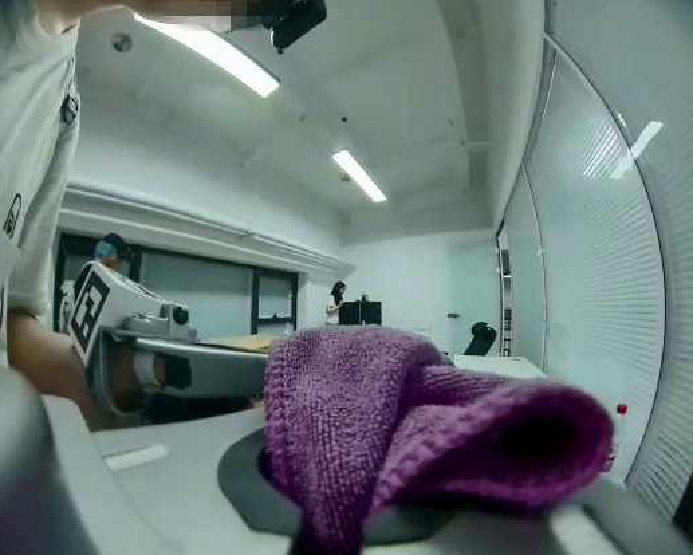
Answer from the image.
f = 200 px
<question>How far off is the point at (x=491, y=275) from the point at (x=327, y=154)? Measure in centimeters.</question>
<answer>320.5cm</answer>
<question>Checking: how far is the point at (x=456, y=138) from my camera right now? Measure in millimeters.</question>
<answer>2255mm</answer>
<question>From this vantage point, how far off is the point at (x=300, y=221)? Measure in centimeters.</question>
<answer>355.1cm</answer>
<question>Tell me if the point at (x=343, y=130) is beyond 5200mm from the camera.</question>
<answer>No</answer>
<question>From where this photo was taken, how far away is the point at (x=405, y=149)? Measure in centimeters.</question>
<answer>266.0cm</answer>
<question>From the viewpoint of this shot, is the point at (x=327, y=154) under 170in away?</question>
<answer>Yes</answer>
